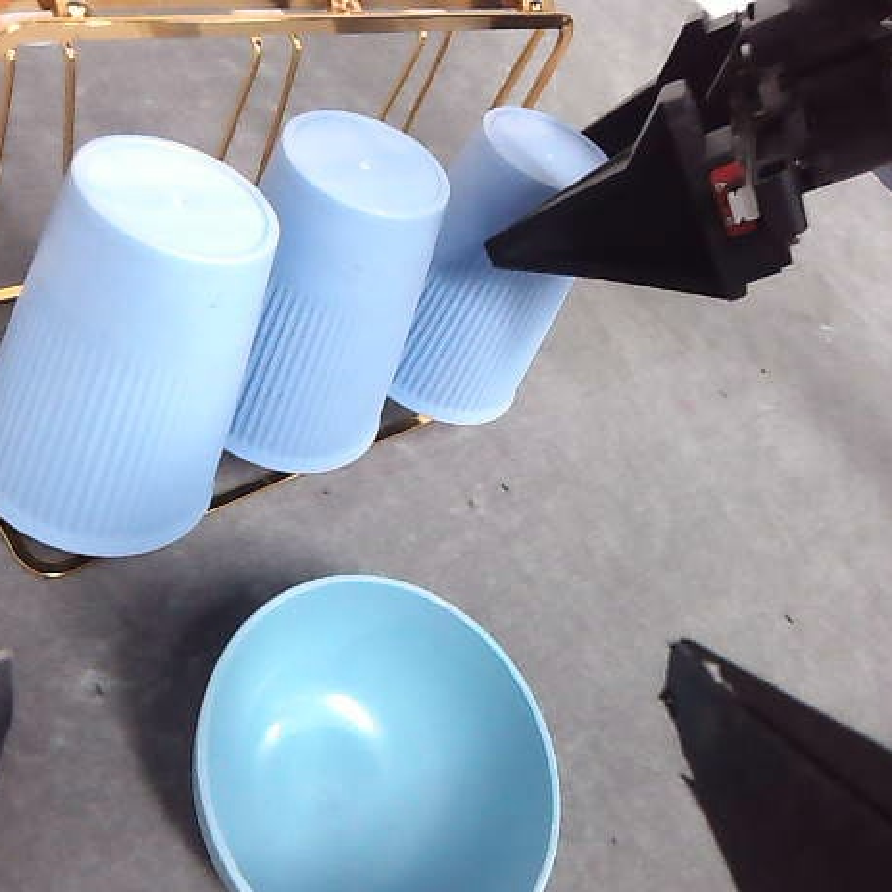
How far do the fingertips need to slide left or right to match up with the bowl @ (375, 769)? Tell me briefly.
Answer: Looks like 0.011 metres right.
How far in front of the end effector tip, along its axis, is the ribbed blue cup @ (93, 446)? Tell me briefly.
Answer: Roughly 0.133 metres ahead of the tips.
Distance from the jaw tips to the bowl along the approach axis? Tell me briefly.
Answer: 0.147 metres in the pointing direction.
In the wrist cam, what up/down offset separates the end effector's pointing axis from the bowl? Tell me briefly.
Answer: I'd say 0.140 metres down.
